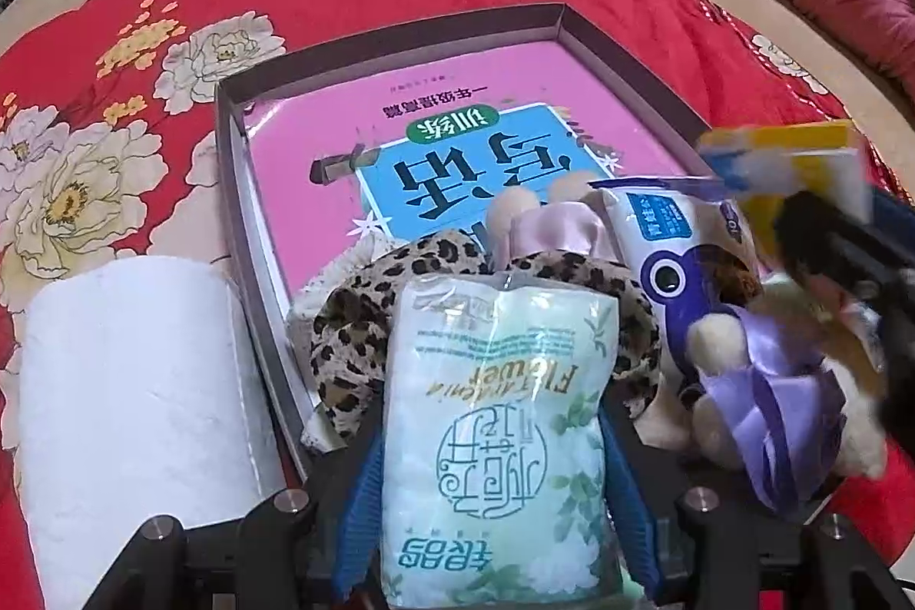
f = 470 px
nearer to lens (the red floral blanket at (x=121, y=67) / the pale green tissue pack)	The pale green tissue pack.
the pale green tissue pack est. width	4.7 centimetres.
